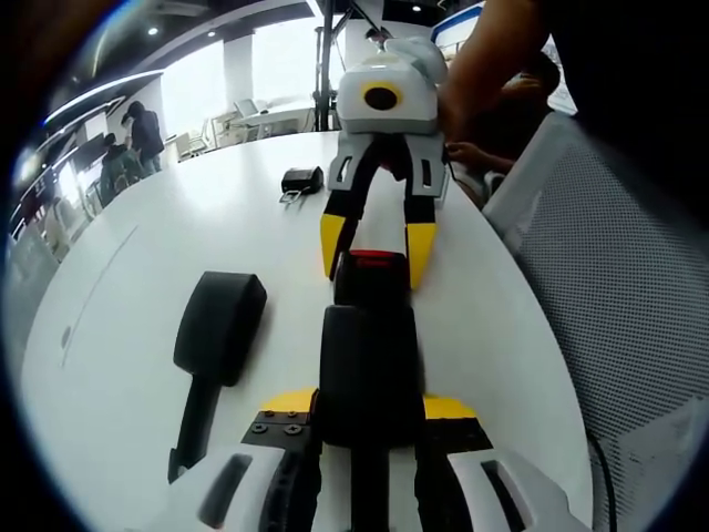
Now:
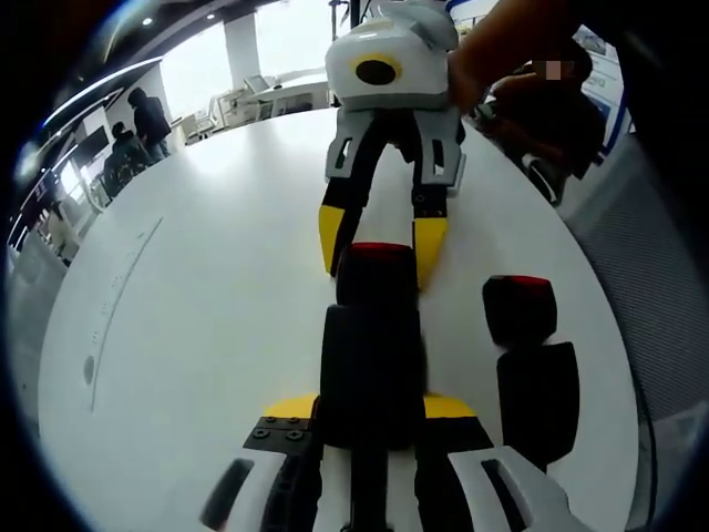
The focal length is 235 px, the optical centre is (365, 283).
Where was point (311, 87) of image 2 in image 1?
[297, 113]
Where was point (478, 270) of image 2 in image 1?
hidden
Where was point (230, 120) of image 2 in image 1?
[222, 141]
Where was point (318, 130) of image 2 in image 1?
[271, 153]
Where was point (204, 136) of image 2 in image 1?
[196, 155]
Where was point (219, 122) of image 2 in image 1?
[211, 143]
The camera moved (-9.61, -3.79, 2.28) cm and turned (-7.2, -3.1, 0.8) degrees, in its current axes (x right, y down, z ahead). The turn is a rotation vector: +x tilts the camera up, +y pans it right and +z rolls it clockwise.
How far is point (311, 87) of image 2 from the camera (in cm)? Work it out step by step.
Same point in image 1: (297, 113)
Lens distortion: too large to triangulate
Depth by eye: about 121.7 cm
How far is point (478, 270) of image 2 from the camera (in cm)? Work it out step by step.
Same point in image 1: hidden, so can't triangulate
Depth by eye: about 17.4 cm
